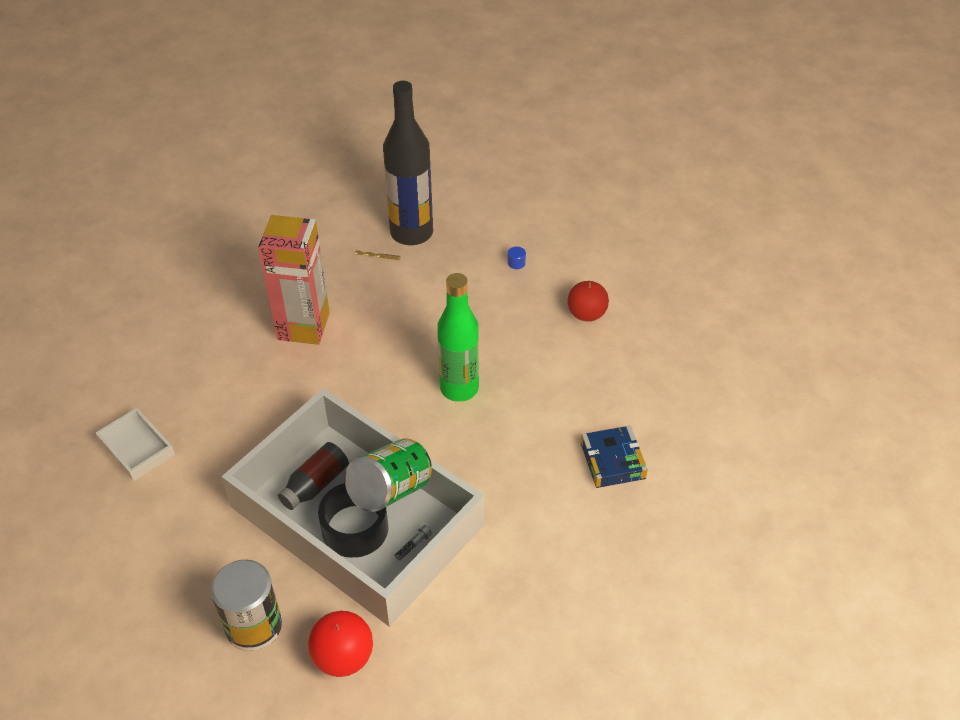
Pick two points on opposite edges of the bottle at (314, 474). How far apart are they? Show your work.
Physical size: about 11.1 cm
Edges: (283, 504), (340, 450)
Size in pixels = sqrt((340 - 283)^2 + (504 - 450)^2) = 79 px
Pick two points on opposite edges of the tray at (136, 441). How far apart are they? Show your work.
Physical size: about 7.2 cm
Edges: (116, 459), (154, 427)
Size in pixels = sqrt((154 - 116)^2 + (459 - 427)^2) = 50 px
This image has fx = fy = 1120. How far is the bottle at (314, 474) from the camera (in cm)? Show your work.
Distance from the camera = focal length * physical size / size in pixels = 1120 * 11.1 / 79 = 157.4 cm
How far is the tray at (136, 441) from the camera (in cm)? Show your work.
Distance from the camera = focal length * physical size / size in pixels = 1120 * 7.2 / 50 = 161.3 cm
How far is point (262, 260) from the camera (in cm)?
166.7
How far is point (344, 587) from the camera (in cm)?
148.9
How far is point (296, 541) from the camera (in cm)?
150.1
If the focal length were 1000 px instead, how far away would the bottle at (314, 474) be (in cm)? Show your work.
Distance from the camera = focal length * physical size / size in pixels = 1000 * 11.1 / 79 = 140.5 cm
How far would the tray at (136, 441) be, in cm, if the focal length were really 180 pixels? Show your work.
Distance from the camera = focal length * physical size / size in pixels = 180 * 7.2 / 50 = 25.9 cm
